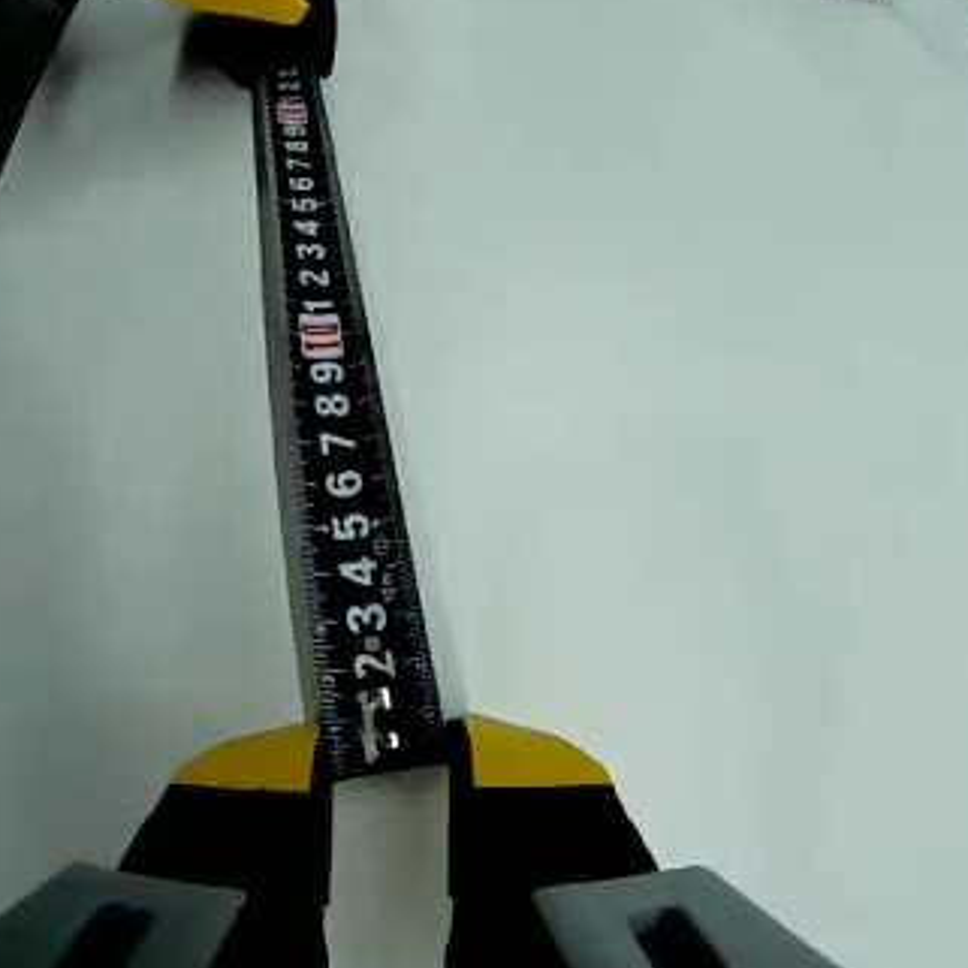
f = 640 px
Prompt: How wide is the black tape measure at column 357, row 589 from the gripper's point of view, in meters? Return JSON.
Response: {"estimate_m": 0.026}

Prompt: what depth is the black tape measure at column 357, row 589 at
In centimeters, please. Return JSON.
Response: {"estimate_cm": 12.3}

